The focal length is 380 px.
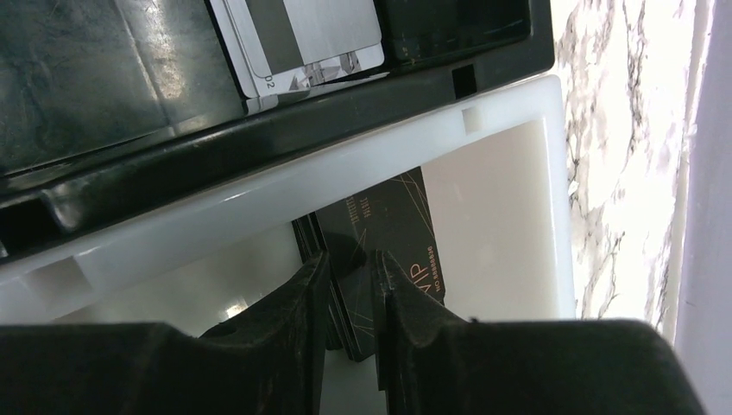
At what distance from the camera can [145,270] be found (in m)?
0.06

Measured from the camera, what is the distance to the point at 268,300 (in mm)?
93

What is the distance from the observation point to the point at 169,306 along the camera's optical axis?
0.14 metres

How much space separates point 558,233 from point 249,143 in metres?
0.10

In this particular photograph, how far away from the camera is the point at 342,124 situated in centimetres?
7.7

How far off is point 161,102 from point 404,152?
9.4cm

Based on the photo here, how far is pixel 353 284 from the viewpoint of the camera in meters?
0.16

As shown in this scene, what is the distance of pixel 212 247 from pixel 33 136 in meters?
0.09

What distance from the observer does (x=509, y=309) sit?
146 millimetres

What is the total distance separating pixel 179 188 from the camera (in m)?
0.07

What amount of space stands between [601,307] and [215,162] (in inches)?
12.69

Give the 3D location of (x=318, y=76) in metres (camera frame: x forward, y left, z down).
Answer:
(0.141, 0.019, -0.050)

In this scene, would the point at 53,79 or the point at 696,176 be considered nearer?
the point at 53,79

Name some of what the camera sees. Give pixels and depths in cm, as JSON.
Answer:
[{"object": "black tray", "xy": [104, 69], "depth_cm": 11.8}, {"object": "white tray", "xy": [501, 190], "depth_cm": 12.5}, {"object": "silver card", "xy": [302, 35], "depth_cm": 13.6}, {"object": "dark grey VIP card", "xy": [397, 225], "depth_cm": 16.3}]

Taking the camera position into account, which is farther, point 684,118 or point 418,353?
point 684,118

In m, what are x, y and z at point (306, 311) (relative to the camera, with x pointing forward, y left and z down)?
(0.091, 0.015, 0.025)

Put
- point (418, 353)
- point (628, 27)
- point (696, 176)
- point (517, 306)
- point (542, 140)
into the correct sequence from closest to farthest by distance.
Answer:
1. point (418, 353)
2. point (542, 140)
3. point (517, 306)
4. point (628, 27)
5. point (696, 176)

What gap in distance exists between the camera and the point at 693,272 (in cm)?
35.9
